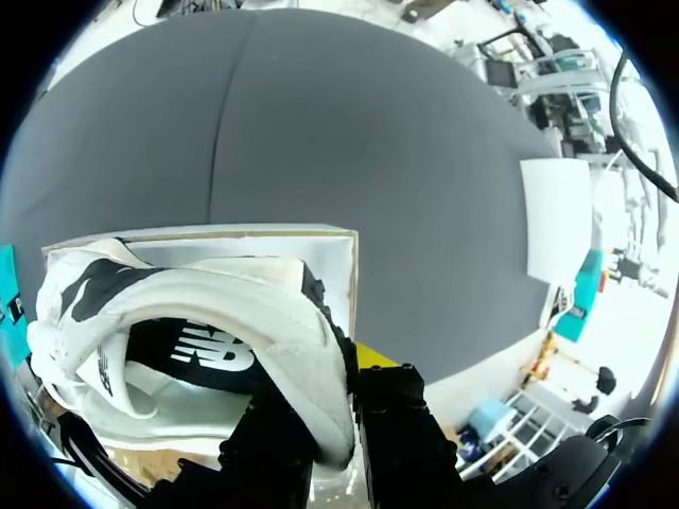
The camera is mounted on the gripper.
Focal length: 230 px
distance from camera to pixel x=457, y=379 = 1.768 m
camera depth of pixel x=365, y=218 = 0.282 m
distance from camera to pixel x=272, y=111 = 0.219 m
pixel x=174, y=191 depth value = 0.203 m
